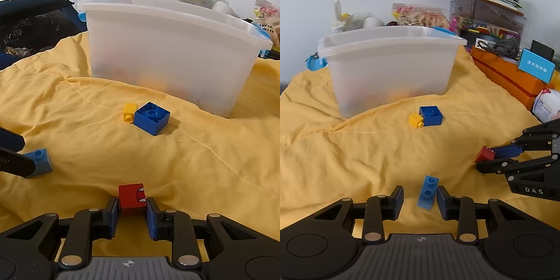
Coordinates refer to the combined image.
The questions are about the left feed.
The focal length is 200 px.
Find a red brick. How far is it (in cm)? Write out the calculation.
Position in the image: (132, 199)
Edge pixels: (129, 184), (134, 214)
Size in the image = sqrt((134 - 129)**2 + (214 - 184)**2) = 30 px
True size ~ 2.1 cm
Depth = focal length * true size / size in the image = 200 * 2.1 / 30 = 14.0 cm
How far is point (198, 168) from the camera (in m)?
0.188
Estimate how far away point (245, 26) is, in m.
0.249
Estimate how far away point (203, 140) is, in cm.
21.7
